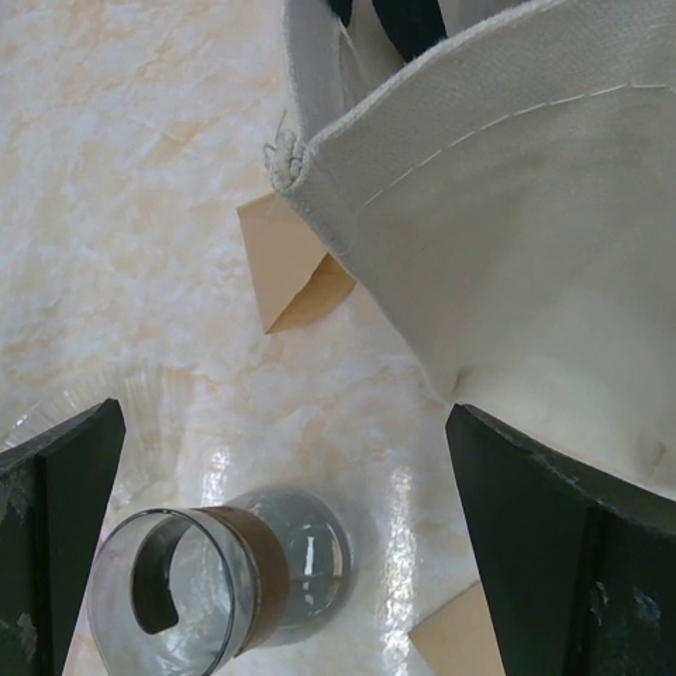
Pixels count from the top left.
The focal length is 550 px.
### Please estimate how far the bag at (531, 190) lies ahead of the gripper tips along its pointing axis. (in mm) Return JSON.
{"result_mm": 37}

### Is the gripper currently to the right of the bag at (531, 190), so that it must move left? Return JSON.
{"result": false}

